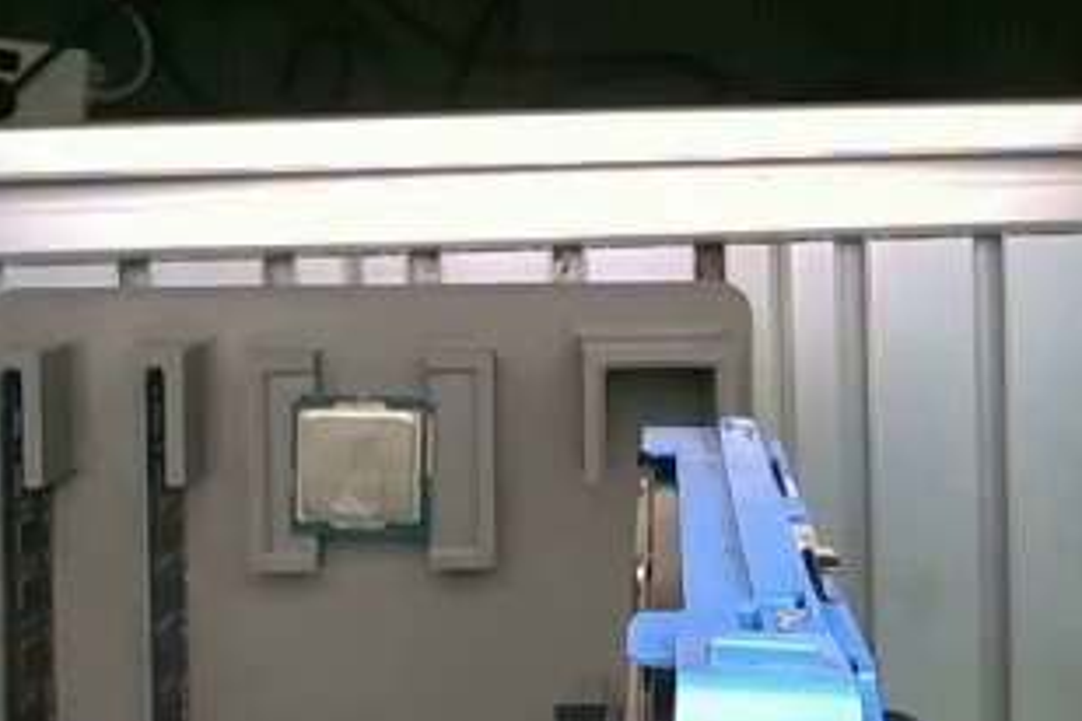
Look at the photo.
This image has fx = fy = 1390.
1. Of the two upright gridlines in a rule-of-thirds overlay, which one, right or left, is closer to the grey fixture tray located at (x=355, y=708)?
left
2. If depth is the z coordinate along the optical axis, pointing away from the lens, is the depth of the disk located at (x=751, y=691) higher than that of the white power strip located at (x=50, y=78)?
no
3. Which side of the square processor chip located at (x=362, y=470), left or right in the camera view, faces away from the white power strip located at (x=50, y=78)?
right
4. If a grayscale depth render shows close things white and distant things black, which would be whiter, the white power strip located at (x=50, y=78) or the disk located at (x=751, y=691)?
the disk
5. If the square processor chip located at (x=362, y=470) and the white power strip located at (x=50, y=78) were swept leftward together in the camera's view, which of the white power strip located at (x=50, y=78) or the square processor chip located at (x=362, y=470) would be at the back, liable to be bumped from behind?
the square processor chip
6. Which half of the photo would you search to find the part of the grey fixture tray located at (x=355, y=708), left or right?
left
